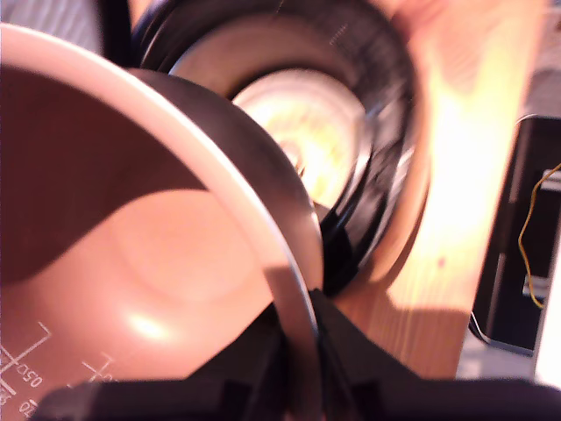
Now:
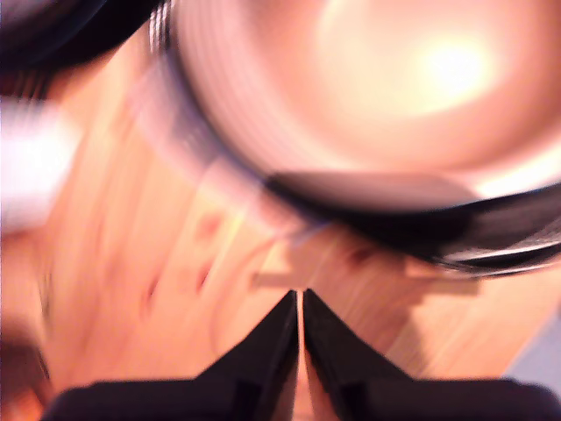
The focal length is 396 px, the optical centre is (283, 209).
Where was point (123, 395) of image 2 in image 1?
on the gripper
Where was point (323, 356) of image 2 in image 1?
on the gripper
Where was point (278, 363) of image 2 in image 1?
on the gripper
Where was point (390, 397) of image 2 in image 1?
on the gripper
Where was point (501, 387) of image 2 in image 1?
on the gripper
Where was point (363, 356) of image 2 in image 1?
on the gripper
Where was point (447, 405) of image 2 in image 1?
on the gripper
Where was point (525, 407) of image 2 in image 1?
on the gripper
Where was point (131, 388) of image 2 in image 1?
on the gripper
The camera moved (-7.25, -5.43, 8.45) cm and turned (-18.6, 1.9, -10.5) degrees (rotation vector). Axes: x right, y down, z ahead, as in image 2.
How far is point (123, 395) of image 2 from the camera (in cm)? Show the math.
Same point in image 1: it moves with the camera, so can't triangulate
Depth ≈ 5.7 cm
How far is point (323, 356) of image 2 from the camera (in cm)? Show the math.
Same point in image 1: it moves with the camera, so can't triangulate
Depth ≈ 8.9 cm
